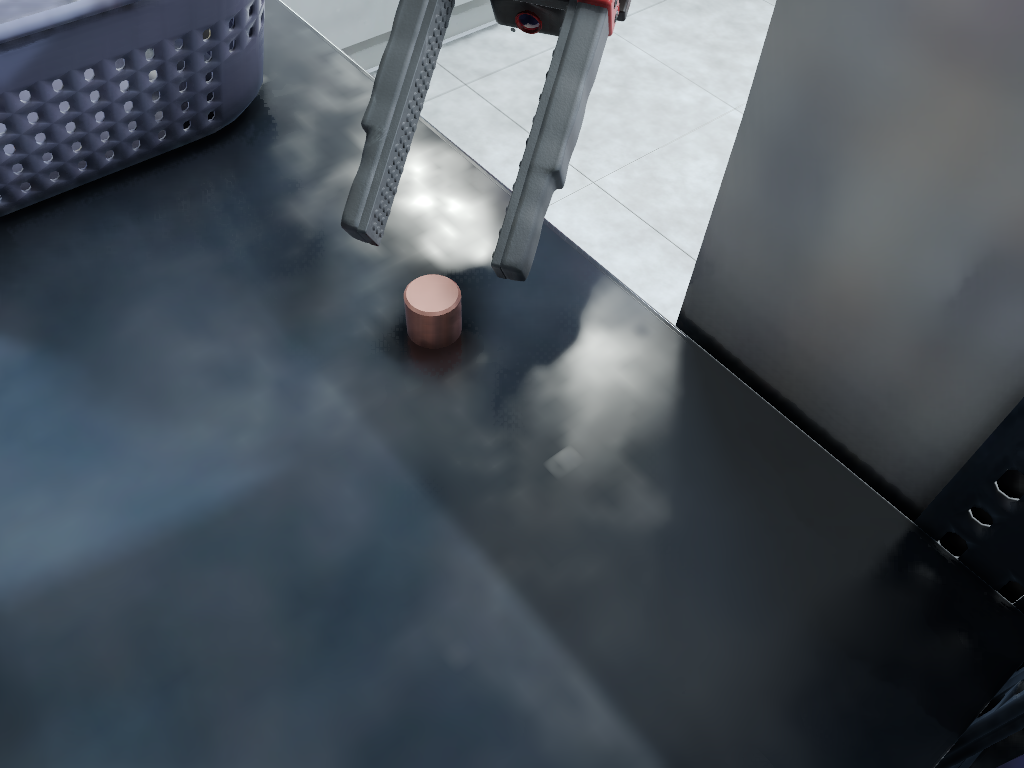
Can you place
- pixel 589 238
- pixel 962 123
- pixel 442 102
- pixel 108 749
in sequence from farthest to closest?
pixel 442 102 → pixel 589 238 → pixel 108 749 → pixel 962 123

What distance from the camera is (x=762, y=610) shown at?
254 mm

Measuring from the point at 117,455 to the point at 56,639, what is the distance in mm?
64

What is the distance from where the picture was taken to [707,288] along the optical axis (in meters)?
0.311

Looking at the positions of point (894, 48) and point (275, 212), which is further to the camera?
point (275, 212)

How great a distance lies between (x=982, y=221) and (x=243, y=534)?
0.760ft

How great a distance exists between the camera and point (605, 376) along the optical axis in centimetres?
30.8

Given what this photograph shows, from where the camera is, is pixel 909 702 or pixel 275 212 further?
pixel 275 212

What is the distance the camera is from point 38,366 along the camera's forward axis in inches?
11.89

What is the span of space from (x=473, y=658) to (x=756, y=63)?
2.866 m

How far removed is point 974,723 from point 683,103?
8.444ft

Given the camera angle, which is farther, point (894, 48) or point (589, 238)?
point (589, 238)

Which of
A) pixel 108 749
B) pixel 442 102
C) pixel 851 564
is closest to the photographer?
pixel 108 749

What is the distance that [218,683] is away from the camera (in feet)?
0.771

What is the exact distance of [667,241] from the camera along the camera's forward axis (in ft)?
7.194

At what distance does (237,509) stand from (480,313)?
0.386 ft

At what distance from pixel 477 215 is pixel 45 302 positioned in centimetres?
17.6

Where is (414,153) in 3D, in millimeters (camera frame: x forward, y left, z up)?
(386, 46, 108)

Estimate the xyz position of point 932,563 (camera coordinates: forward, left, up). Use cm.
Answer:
(26.6, -13.5, -5.8)

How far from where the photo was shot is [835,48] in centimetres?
22.0

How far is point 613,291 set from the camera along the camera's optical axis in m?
0.335

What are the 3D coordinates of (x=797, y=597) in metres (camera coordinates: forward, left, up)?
(0.257, -0.089, -0.067)

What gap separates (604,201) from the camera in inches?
89.90
